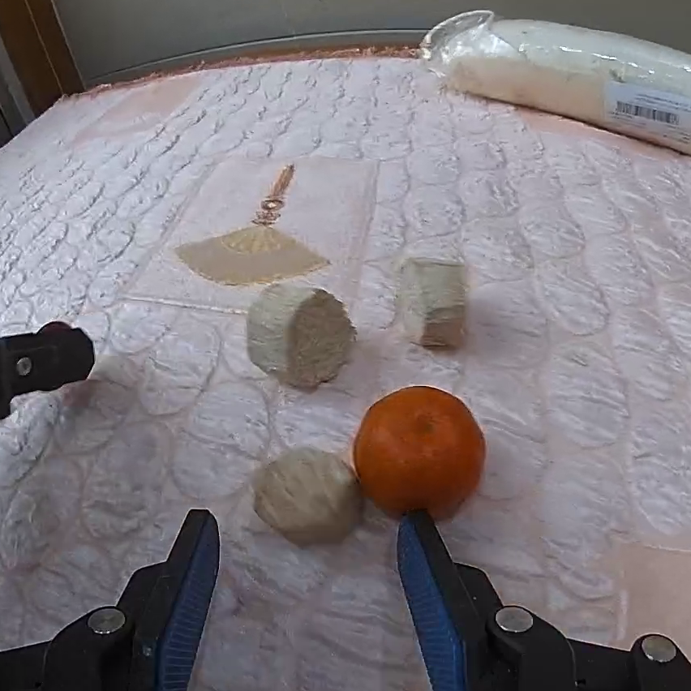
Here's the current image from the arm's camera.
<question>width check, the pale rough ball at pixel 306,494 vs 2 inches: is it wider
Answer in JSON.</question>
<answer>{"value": false}</answer>
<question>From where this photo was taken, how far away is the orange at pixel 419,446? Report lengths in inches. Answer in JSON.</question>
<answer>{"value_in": 4.6}</answer>
